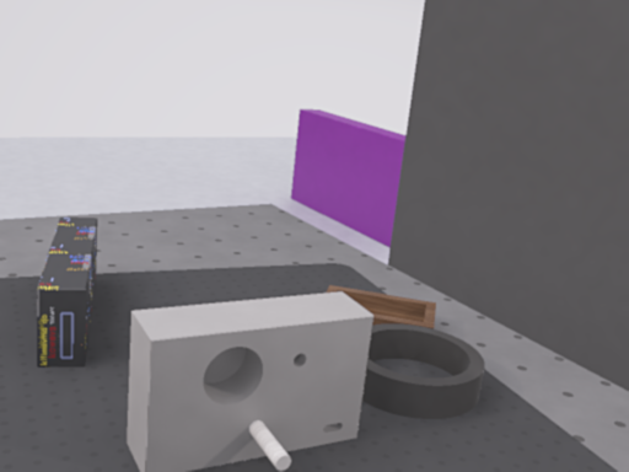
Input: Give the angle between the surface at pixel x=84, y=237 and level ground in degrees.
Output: 0 deg
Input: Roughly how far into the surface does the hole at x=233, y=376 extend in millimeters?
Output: 25 mm
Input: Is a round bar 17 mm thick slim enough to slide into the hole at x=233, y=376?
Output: yes
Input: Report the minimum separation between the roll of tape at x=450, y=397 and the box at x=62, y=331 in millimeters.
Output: 174 mm
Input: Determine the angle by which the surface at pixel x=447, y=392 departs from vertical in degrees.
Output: 0 deg
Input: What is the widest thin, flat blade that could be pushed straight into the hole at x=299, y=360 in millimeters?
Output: 8 mm
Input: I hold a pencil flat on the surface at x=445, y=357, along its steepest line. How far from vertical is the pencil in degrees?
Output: 0 deg
